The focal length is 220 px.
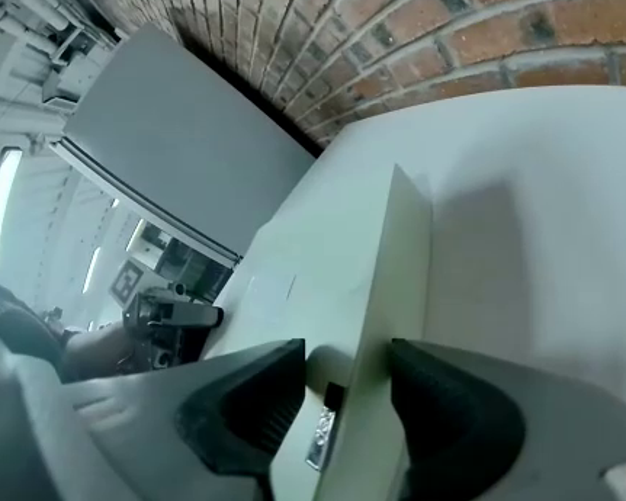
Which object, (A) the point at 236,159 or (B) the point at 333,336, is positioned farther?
(A) the point at 236,159

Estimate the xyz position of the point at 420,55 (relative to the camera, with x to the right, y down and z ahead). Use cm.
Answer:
(13.8, -26.3, 20.9)

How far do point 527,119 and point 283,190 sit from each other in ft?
2.586

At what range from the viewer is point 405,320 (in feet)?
0.376

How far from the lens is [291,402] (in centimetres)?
9.5

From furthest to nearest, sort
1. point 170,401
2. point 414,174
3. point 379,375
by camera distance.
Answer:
point 414,174
point 379,375
point 170,401

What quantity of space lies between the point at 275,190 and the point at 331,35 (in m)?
0.594

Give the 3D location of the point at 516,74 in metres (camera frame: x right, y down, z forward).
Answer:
(0.217, -0.192, 0.135)

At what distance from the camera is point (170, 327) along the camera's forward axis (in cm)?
24.0

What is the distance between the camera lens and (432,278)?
14.7 cm

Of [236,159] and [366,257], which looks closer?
[366,257]

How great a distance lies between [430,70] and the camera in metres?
0.219

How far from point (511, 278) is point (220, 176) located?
0.832 meters

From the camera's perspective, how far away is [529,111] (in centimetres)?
12.0

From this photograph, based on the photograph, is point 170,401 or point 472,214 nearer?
point 170,401

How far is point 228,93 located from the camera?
2.132 feet

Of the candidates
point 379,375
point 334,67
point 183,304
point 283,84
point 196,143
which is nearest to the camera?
point 379,375

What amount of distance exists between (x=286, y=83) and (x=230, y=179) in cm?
38.0

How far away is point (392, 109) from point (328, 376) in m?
0.447

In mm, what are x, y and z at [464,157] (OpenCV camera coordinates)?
(143, -89, 169)

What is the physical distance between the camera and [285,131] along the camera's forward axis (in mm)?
818

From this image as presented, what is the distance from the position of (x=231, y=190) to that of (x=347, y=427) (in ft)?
2.660

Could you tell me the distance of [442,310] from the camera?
131 mm
